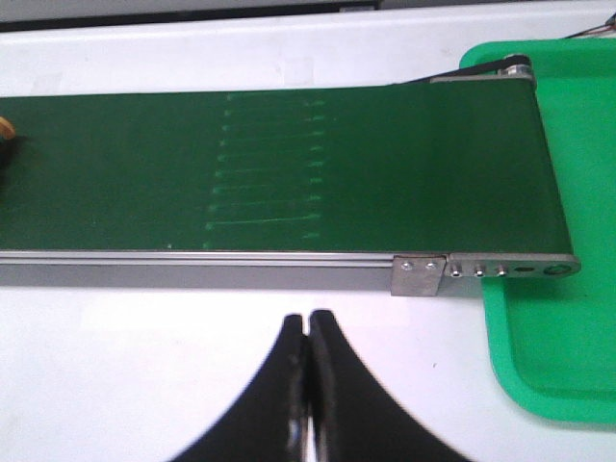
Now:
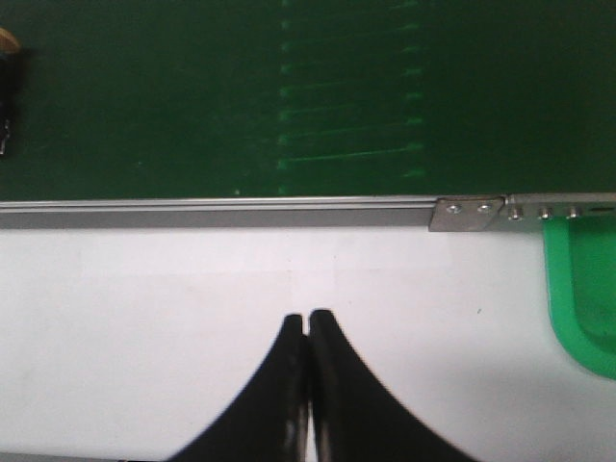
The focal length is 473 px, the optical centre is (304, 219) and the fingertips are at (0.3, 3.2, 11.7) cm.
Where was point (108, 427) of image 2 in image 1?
out of view
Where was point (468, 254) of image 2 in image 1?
[422, 315]
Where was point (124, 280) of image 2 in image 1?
[118, 333]
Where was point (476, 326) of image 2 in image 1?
[433, 378]
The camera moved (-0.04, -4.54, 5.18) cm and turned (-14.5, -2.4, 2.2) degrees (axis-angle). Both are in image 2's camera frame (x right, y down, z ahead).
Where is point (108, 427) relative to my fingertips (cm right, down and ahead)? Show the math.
Same point in image 1: out of view, so can't triangulate
Estimated depth ≈ 31.3 cm
Right of the camera ≈ -12.9 cm
Down from the camera ≈ 13.6 cm
Offset = (right, down, depth) − fingertips = (-12.9, 13.6, 31.3) − (0.3, 3.2, 11.7) = (-13.2, 10.4, 19.6) cm
Between the fingers? no
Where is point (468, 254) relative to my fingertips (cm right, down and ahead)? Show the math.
Same point in image 1: (422, 315)
Lens distortion: small
Without the rotation = (422, 315) rotated by (14.5, 2.4, -2.2) degrees = (442, 189)
Parallax in y = 189 − 254 = -65 px
Pixels from centre = 189 − 219 = -30 px
Depth = (focal length × move down − pixels from centre × move ahead) / parallax = (473 × (-4.54) − (-30) × 5.18) / (-65) = (-2147.42 − (-155.4)) / (-65) = -1992.02 / (-65) = 30.6 cm
Right of the camera = (x − centre x) × depth / focal length = (468 − 304) × 30.6 / 473 = 10.6 cm
Down from the camera = (y − centre y) × depth / focal length = (254 − 219) × 30.6 / 473 = 2.3 cm
Offset = (right, down, depth) − fingertips = (10.6, 2.3, 30.6) − (0.3, 3.2, 11.7) = (10.3, -0.9, 18.9) cm
Between the fingers? no
